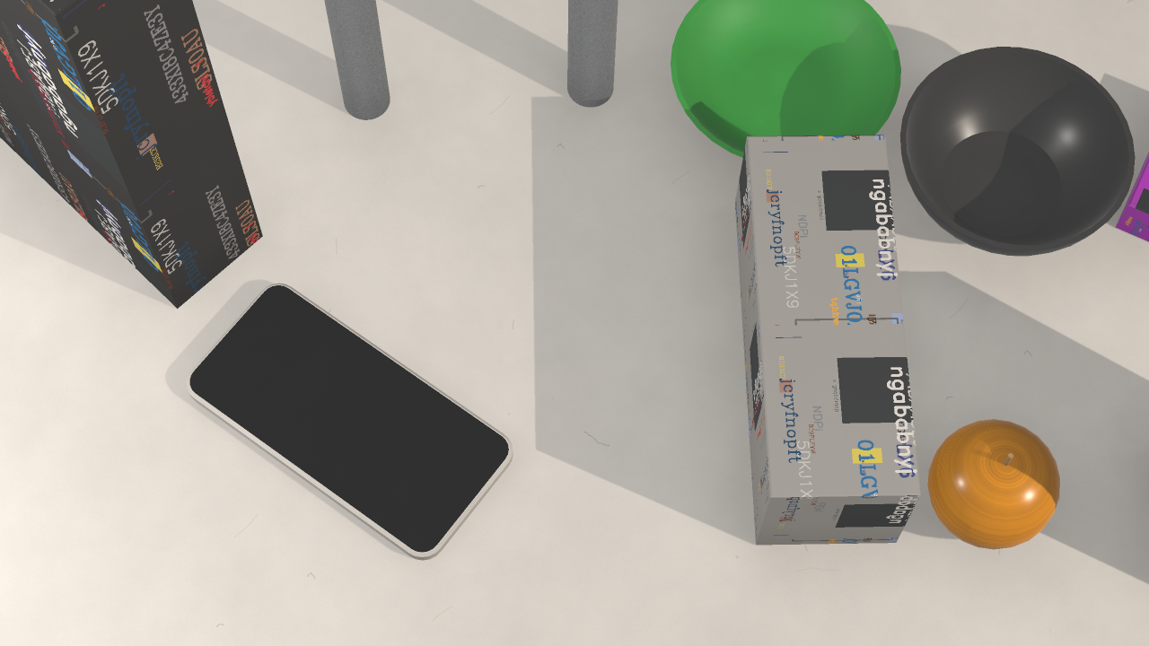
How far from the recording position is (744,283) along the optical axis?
98.6 cm

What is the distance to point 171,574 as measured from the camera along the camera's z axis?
942mm

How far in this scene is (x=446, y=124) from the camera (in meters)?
1.048

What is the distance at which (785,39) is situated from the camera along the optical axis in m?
1.068

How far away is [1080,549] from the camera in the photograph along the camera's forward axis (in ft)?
3.124

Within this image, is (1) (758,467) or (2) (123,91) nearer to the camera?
(2) (123,91)

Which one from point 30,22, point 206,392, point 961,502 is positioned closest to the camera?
point 30,22

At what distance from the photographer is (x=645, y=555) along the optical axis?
949 mm

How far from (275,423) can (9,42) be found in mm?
230

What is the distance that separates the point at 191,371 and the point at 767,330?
0.291 metres

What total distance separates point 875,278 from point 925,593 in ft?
0.509

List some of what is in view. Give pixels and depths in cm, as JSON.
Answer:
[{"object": "box", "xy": [824, 342], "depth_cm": 91.9}]

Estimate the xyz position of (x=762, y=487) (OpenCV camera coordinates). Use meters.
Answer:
(0.089, 0.078, 0.918)

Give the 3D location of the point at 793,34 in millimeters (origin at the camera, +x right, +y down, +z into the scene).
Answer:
(121, -159, 1069)

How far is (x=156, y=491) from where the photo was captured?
0.960 m

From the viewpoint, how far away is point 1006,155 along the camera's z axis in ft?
3.409

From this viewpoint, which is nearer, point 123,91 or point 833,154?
point 123,91

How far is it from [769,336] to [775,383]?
0.94 inches
